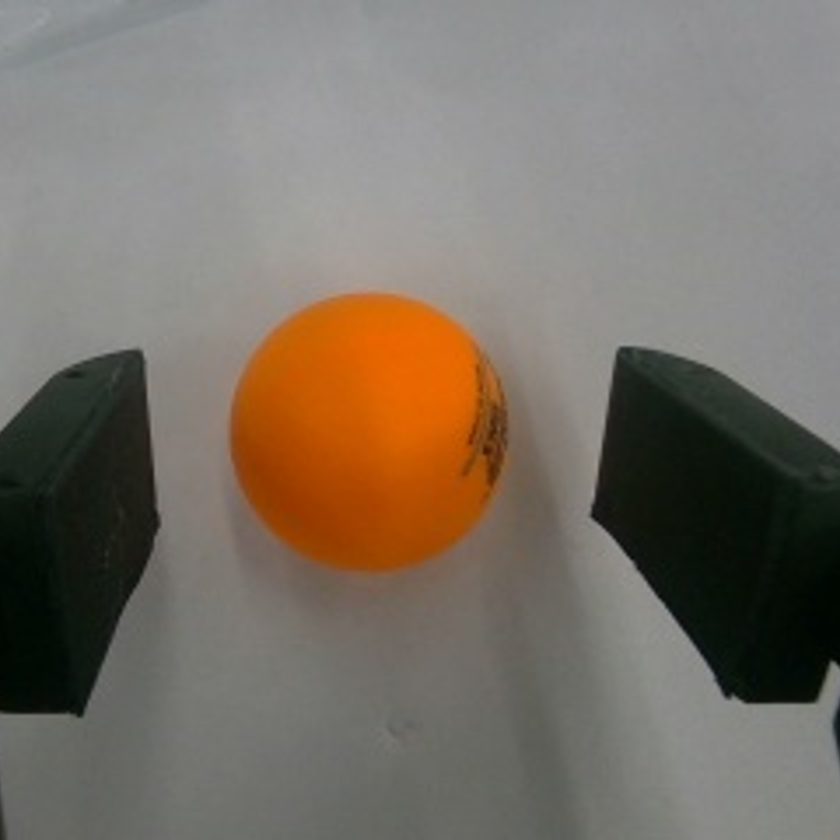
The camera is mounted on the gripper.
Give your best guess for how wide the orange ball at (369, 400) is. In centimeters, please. 3.8 centimeters
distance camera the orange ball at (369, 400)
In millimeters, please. 98 millimeters
